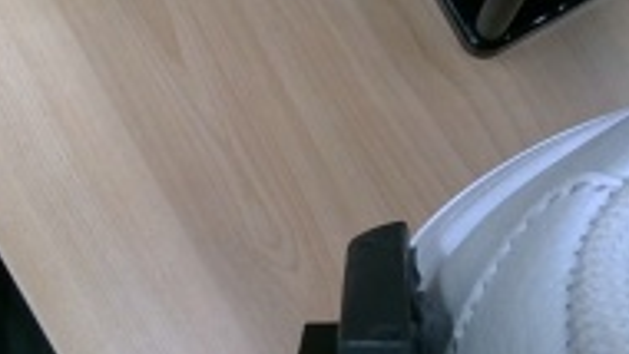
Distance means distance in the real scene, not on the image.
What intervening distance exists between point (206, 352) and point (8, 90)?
0.16 m

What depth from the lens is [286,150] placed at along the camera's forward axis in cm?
35.9

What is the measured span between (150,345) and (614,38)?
0.904ft

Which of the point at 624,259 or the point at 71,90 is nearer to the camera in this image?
the point at 624,259

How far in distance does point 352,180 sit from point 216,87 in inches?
3.17

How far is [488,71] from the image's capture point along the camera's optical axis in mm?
358

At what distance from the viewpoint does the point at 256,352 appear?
34.8 cm

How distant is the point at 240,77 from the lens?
0.36m

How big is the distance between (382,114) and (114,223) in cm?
14.0

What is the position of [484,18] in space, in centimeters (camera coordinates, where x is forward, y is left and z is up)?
(32.7, -7.8, 7.2)

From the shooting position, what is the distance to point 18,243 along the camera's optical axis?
0.36 meters

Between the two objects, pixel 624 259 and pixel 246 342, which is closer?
pixel 624 259

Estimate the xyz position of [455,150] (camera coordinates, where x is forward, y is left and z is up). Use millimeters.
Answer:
(354, -70, 13)

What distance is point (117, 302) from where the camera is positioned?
0.35m

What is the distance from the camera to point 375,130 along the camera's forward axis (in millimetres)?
358

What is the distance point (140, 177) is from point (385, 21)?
0.467 feet

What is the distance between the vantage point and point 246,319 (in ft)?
1.15

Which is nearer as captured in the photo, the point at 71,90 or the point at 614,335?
the point at 614,335

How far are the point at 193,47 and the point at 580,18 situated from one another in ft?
0.64

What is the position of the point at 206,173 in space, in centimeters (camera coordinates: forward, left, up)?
(36.0, 5.1, 0.1)

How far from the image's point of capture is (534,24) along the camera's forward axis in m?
0.35
